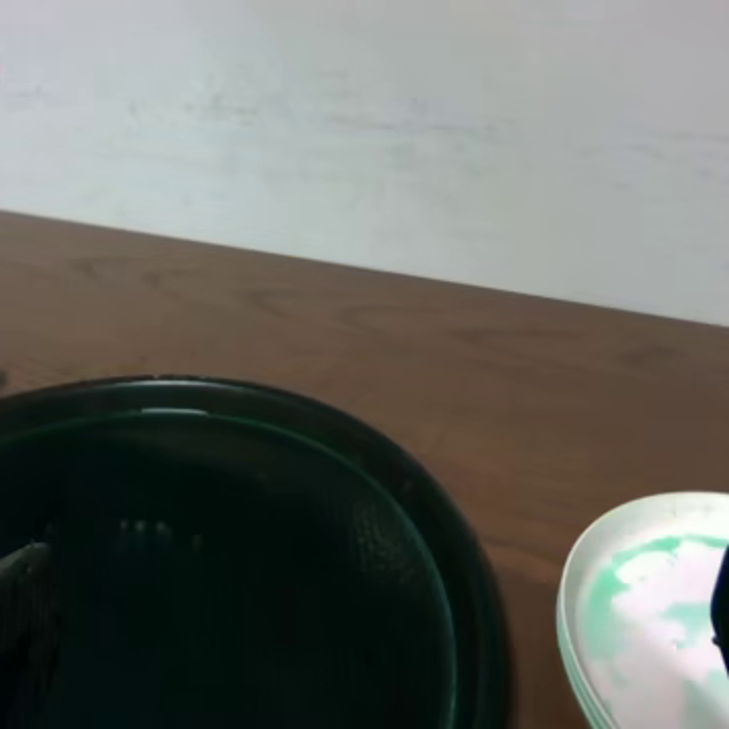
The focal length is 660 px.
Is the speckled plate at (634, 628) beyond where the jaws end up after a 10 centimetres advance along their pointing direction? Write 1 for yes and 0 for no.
1
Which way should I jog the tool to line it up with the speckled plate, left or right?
right
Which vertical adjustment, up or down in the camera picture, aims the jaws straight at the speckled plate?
down
